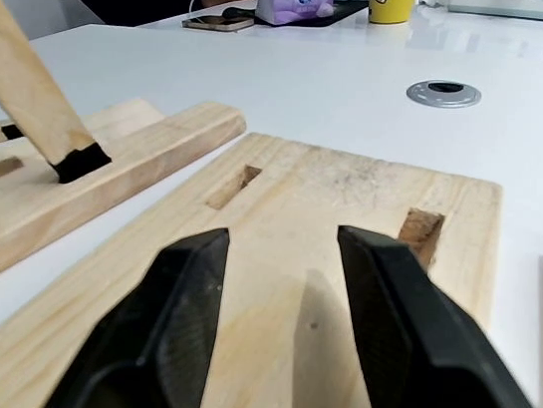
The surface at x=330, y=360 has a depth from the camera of 85 mm.
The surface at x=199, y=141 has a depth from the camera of 217 mm.
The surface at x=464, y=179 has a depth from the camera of 144 mm.
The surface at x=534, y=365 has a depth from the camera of 99 mm.
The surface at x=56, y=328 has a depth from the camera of 97 mm.
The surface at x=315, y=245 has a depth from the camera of 118 mm.
